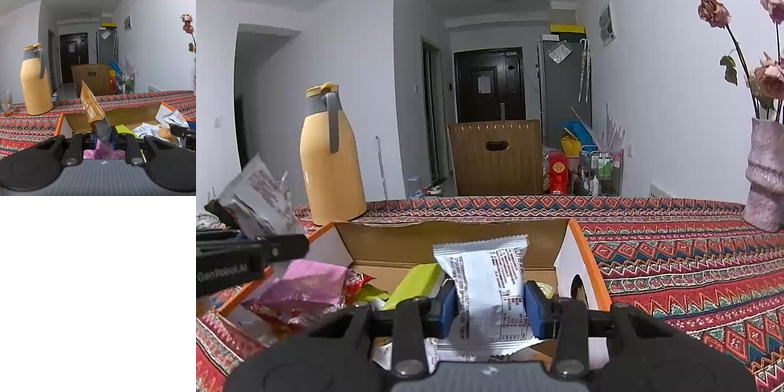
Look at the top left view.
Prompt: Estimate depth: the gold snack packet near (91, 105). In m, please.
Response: 0.109

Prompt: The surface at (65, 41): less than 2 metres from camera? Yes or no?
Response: No

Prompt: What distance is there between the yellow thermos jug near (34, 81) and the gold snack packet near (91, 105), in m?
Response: 0.411

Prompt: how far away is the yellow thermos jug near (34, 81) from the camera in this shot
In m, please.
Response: 0.417

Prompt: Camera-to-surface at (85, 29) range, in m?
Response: 4.084

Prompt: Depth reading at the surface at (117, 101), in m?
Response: 0.561

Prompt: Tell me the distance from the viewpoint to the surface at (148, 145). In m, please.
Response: 0.078

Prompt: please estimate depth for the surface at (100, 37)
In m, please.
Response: 2.699

